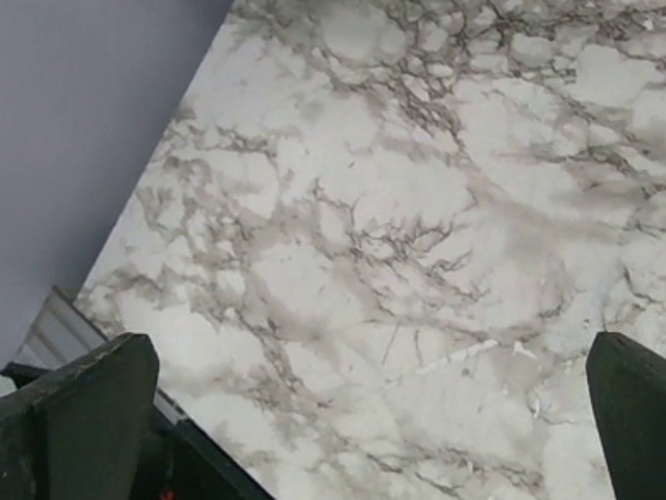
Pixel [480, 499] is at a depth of 42.9 cm.
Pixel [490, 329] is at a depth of 46.3 cm.
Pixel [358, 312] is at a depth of 53.8 cm.
